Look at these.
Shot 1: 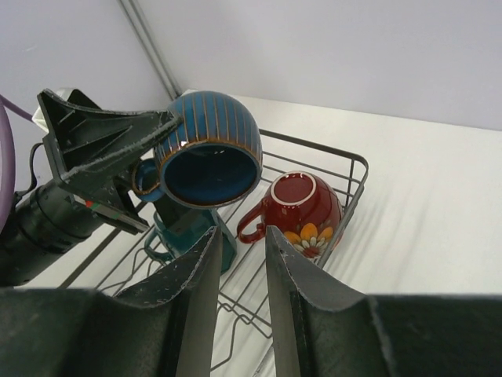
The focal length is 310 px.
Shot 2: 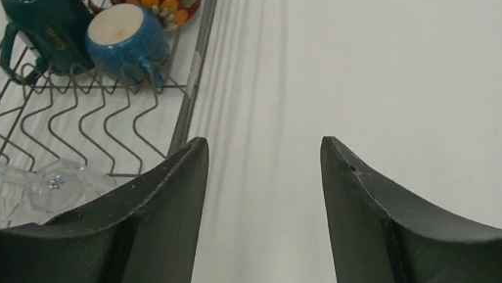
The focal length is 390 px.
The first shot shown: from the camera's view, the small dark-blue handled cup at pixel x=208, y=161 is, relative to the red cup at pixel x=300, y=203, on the left.
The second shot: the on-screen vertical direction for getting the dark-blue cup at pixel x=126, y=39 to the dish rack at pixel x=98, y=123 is down
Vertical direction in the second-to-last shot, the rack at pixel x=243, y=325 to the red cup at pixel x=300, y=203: up.
